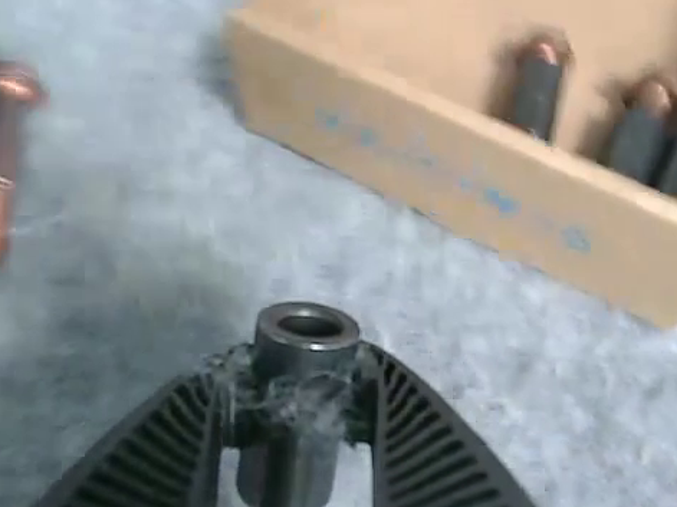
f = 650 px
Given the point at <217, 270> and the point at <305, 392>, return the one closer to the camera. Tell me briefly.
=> Should be the point at <305, 392>.
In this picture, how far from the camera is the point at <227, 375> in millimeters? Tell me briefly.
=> Around 113 millimeters.
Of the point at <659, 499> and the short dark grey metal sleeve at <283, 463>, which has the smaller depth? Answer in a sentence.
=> That would be the short dark grey metal sleeve at <283, 463>.
